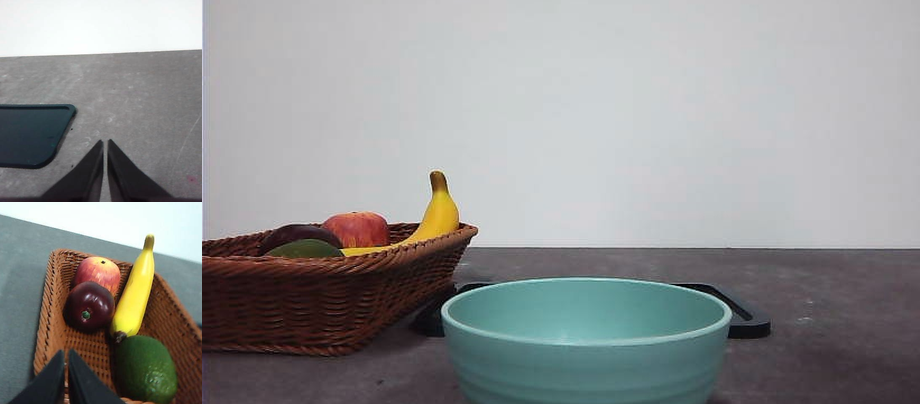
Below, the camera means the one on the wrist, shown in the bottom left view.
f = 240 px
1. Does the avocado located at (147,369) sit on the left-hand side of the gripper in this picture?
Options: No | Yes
No
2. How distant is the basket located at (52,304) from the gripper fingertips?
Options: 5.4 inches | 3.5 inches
5.4 inches
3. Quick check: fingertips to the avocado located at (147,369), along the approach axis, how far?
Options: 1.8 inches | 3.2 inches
3.2 inches
